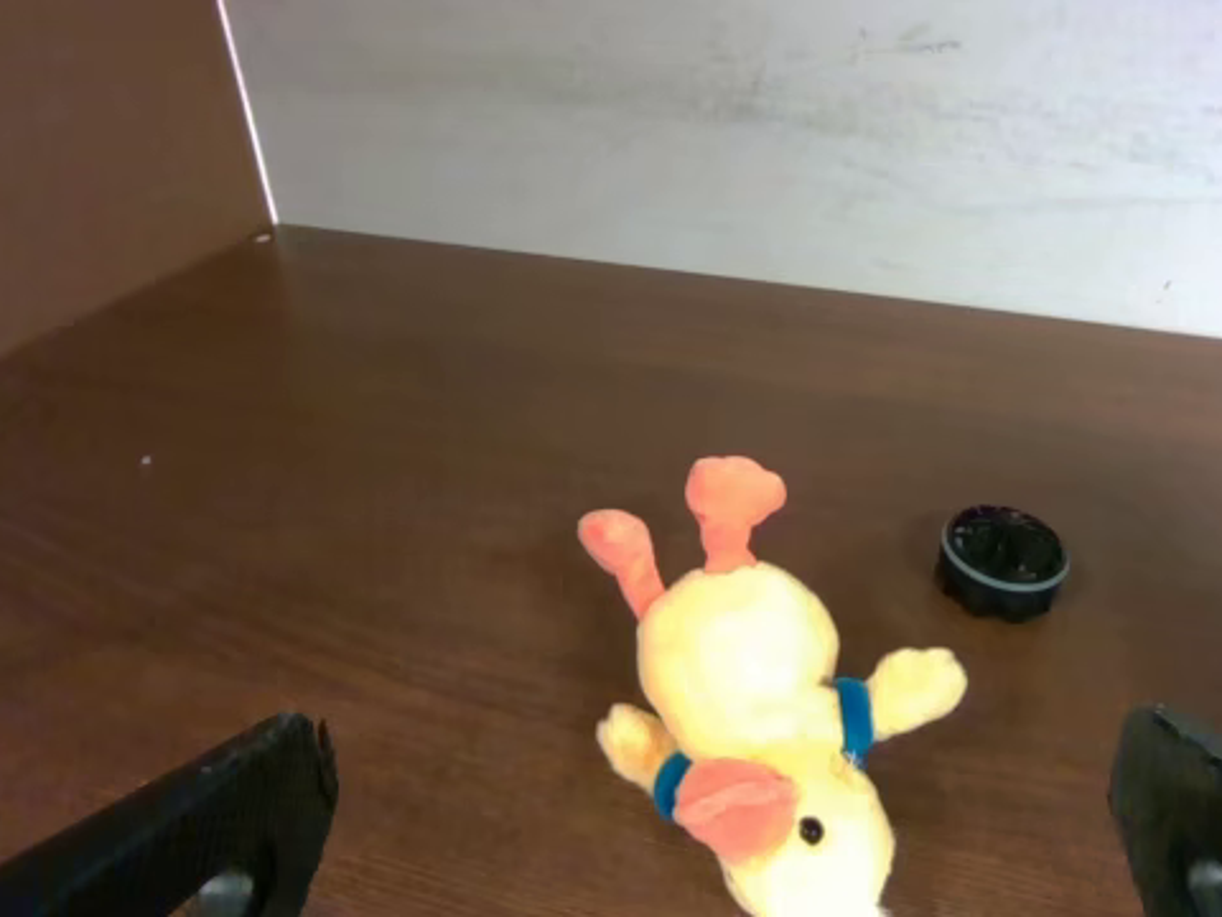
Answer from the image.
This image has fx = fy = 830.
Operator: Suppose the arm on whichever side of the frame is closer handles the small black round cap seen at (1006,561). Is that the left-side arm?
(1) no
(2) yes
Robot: 1
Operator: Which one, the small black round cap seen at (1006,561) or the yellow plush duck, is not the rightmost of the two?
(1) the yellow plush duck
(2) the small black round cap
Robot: 1
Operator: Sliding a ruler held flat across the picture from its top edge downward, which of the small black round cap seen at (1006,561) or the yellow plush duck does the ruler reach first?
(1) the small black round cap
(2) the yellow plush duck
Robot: 1
